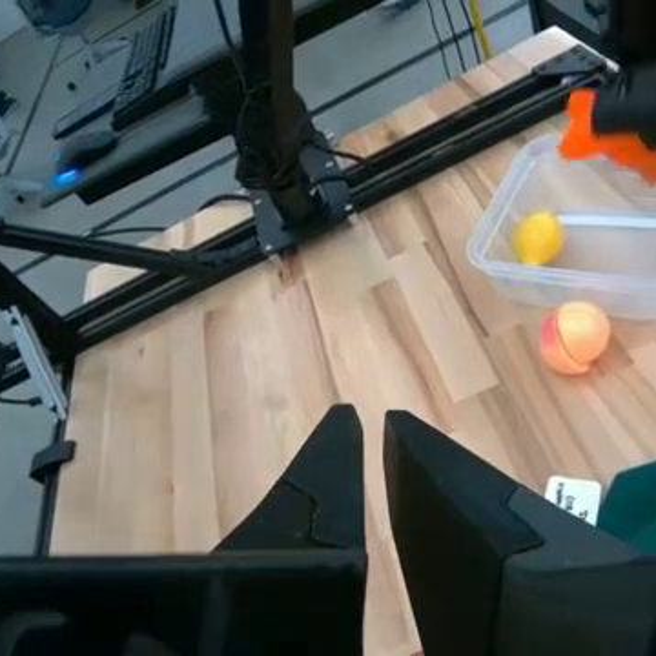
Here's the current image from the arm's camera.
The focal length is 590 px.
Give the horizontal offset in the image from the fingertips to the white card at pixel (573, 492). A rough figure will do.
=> Right by 18cm.
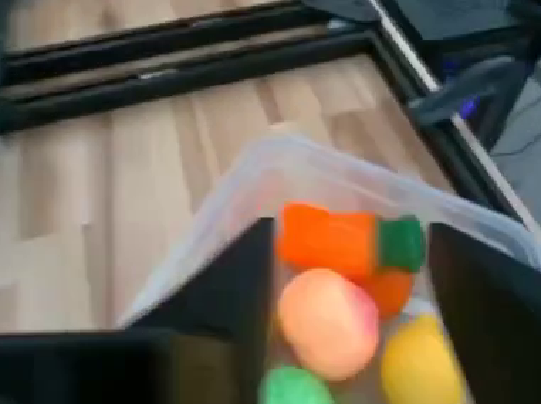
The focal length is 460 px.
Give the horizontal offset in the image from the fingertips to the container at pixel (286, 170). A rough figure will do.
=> Left by 2cm.
